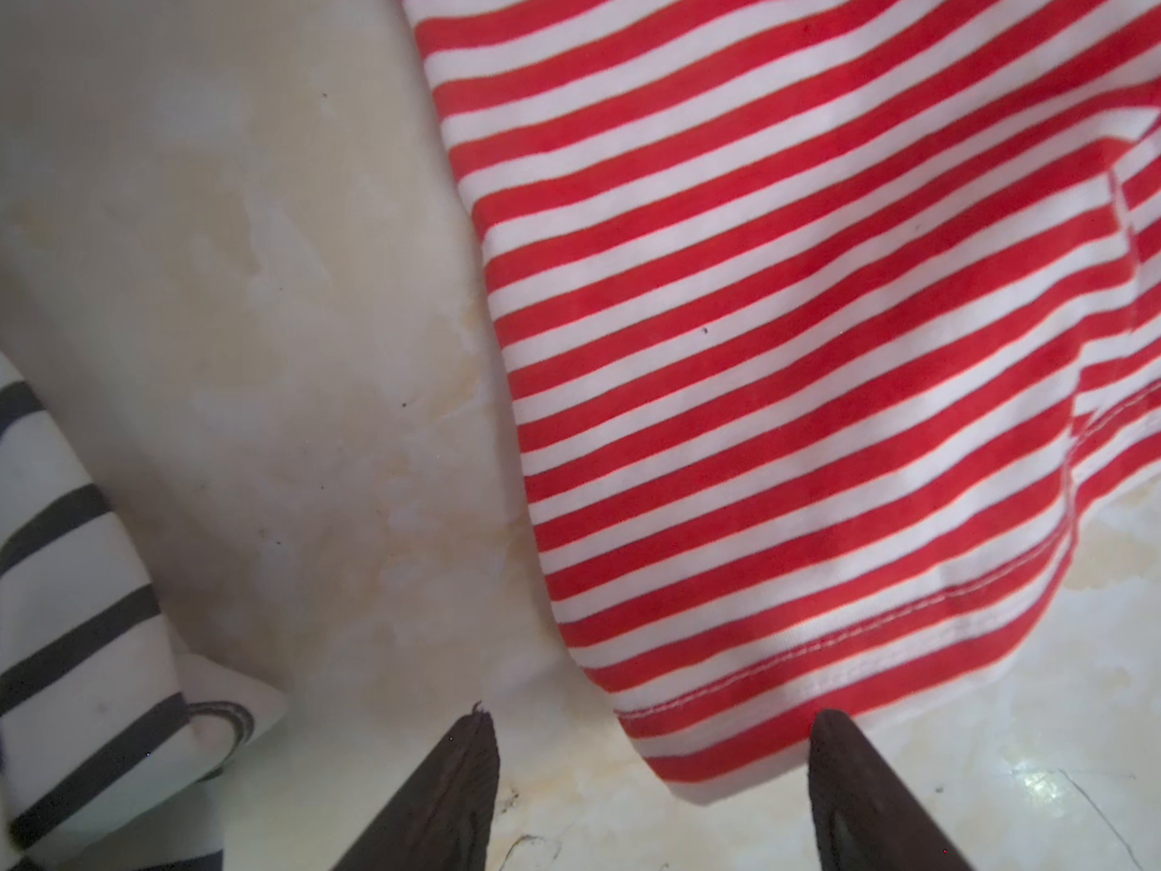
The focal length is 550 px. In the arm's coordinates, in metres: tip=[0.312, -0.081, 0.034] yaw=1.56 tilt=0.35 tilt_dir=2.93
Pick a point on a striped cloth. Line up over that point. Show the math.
Striped cloth: at (921, 238)
Going straight down, the gripper lands at: (632, 711)
Offset right in the picture ≈ 0.053 m
Offset up in the picture ≈ 0.084 m
Picture right, in the arm's axes = (cos(yaw), sin(yaw)) = (cos(1.56), sin(1.56)) = (0.011, 1.000)
Picture up, in the arm's axes = (-sin(yaw), cos(yaw)) = (-1.000, 0.011)
Move = offset right × picture right + offset up × picture up = 0.053 × (0.011, 1.000) + 0.084 × (-1.000, 0.011) = (-0.083, 0.054) m
New position = tip + move = (0.312, -0.081) + (-0.083, 0.054) = (0.229, -0.027) m
Length of the move = √((-0.083)² + 0.054²) = 0.099 m
Lined up to begin with (within 0.02 m)? 0.099 ≥ 0.02, so no
